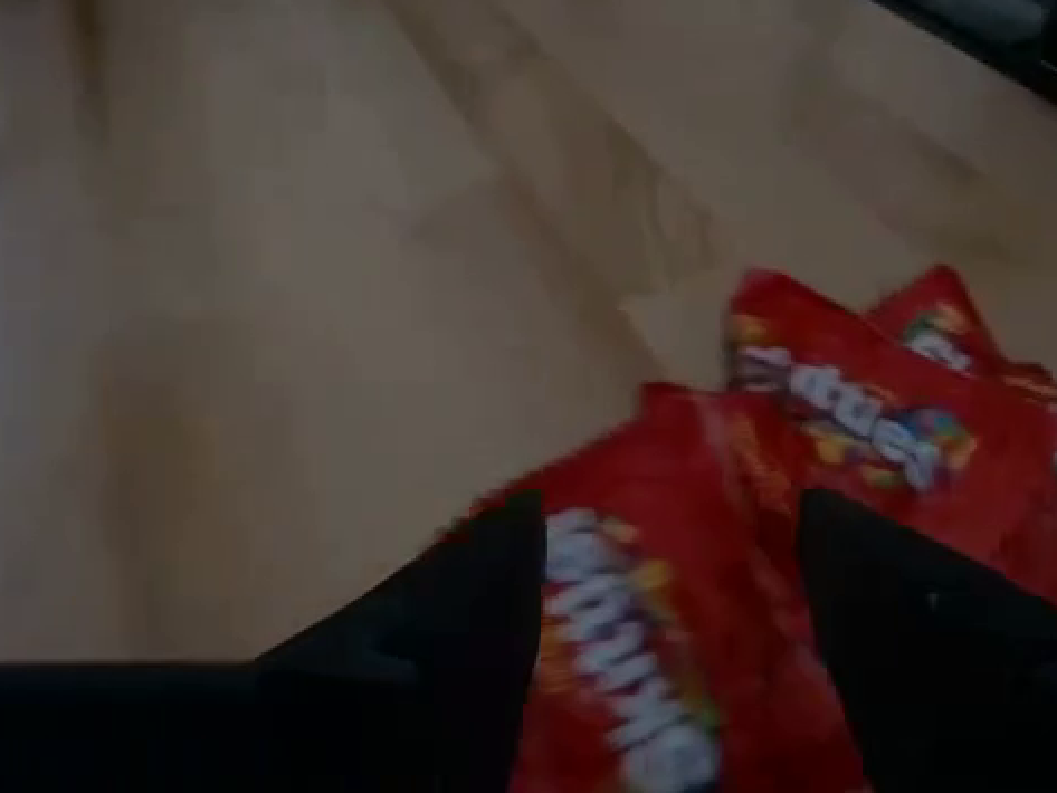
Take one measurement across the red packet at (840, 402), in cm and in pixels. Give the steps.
Real size: about 7.4 cm
Opposite edges: (729, 346), (1032, 499)
Size in the image = sqrt((1032 - 729)^2 + (499 - 346)^2) = 339 px
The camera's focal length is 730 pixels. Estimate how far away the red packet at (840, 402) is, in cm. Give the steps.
Distance = focal length * real size / size in the image = 730 * 7.4 / 339 = 15.9 cm
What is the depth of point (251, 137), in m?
0.29
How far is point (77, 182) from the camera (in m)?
0.27
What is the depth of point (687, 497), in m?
0.15
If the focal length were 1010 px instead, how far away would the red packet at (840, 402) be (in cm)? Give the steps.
Distance = focal length * real size / size in the image = 1010 * 7.4 / 339 = 22.0 cm
